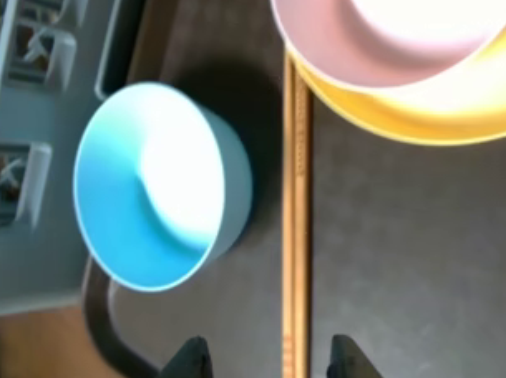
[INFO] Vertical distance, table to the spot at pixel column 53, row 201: 4.4 cm
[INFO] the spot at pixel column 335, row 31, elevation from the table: 1.6 cm
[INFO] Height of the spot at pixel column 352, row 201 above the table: 0.0 cm
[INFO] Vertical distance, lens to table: 27.4 cm
